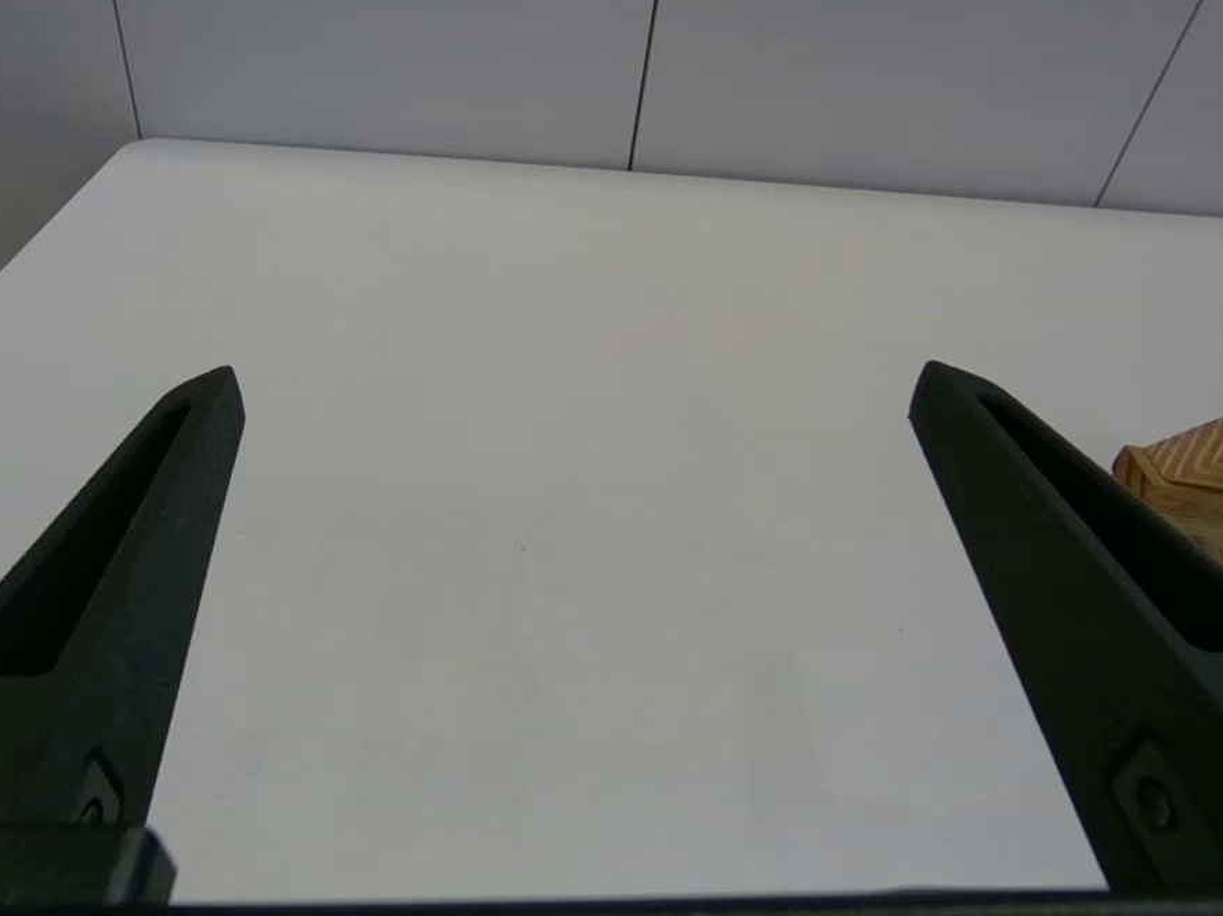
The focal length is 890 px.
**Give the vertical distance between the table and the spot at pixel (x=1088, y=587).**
224 mm

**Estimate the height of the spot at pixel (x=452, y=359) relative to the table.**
0 mm

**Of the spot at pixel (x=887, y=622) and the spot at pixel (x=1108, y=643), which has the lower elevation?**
the spot at pixel (x=887, y=622)

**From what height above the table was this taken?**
286 mm

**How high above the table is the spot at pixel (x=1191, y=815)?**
220 mm

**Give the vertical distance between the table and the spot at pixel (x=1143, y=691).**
223 mm

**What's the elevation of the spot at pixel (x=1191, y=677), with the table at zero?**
229 mm

